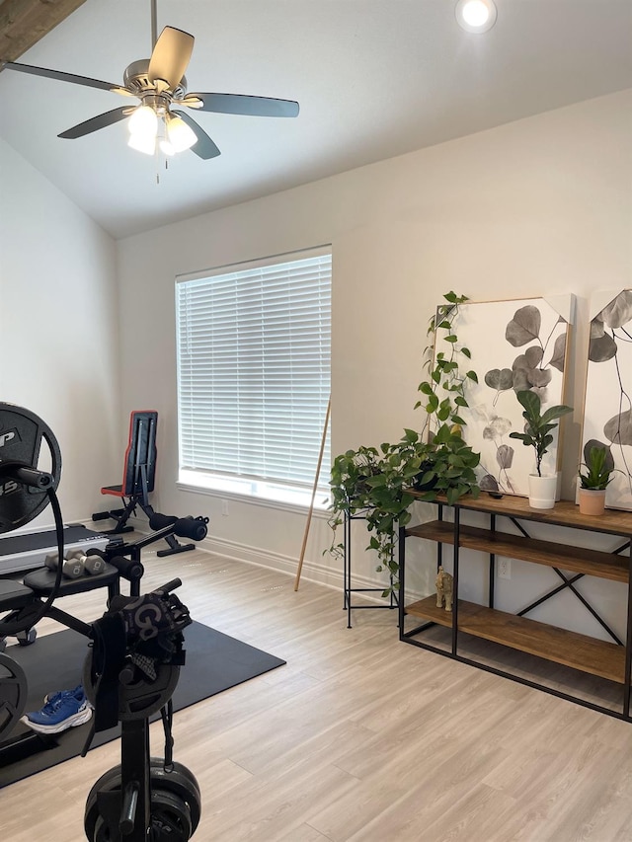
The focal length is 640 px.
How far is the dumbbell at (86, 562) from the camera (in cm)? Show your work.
Opposite edges: (63, 564), (105, 564)
Physical size across the line of sight ≈ 17.2 cm
Apparent size = 105 − 63 = 42 px
Distance = focal length × physical size / apparent size = 640 × 17.2 / 42 = 262.1 cm
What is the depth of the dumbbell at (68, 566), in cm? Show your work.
Opposite edges: (44, 565), (84, 568)
Physical size across the line of sight ≈ 16.2 cm
Apparent size = √((84 − 44)² + (568 − 565)²) = 40 px
Distance = focal length × physical size / apparent size = 640 × 16.2 / 40 = 259.2 cm
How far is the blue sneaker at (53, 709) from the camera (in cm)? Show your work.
Opposite edges: (23, 723), (87, 699)
Physical size across the line of sight ≈ 27.1 cm
Apparent size = √((87 − 23)² + (723 − 699)²) = 68 px
Distance = focal length × physical size / apparent size = 640 × 27.1 / 68 = 255.1 cm
